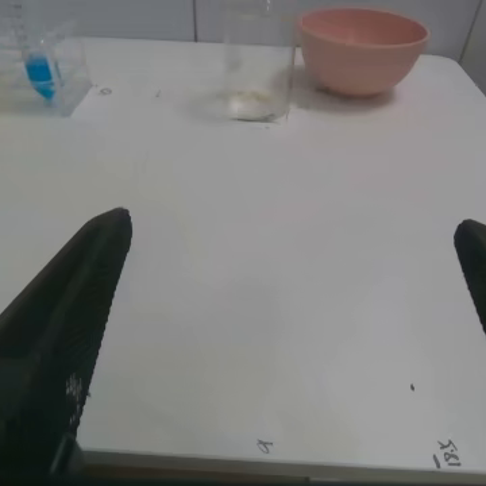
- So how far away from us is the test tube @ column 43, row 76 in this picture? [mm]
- Depth: 445 millimeters.
